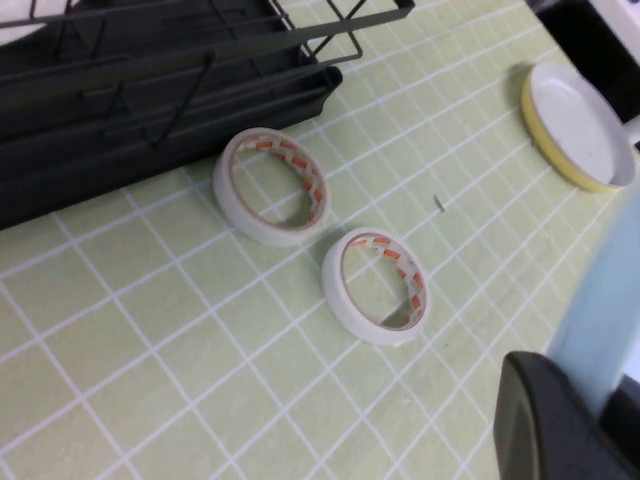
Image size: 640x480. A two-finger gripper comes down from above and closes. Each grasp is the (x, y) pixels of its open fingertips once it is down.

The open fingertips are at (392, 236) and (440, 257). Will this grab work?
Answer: No

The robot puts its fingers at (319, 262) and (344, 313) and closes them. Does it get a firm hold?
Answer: No

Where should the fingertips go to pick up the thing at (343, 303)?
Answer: [[390, 313], [415, 350]]

